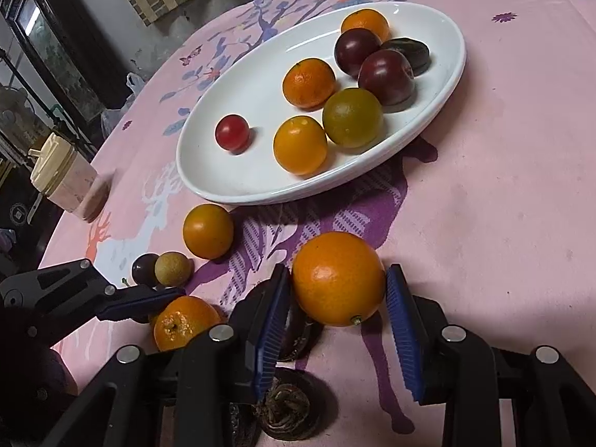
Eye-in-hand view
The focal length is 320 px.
Sweeping sideways from the photo's centre, which direction gets you to the edge without ever passing the dark wrinkled fruit at 415,53, right or left? left
If the dark wrinkled fruit at 415,53 and the orange at 338,275 swapped places, would the dark wrinkled fruit at 415,53 look smaller to the camera afterward? no
